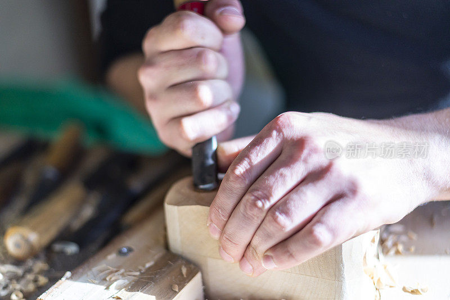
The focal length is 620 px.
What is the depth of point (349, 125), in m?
0.494
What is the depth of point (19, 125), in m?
0.851
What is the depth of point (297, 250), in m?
0.442
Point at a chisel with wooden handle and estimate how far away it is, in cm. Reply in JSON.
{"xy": [52, 212], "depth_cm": 61.8}
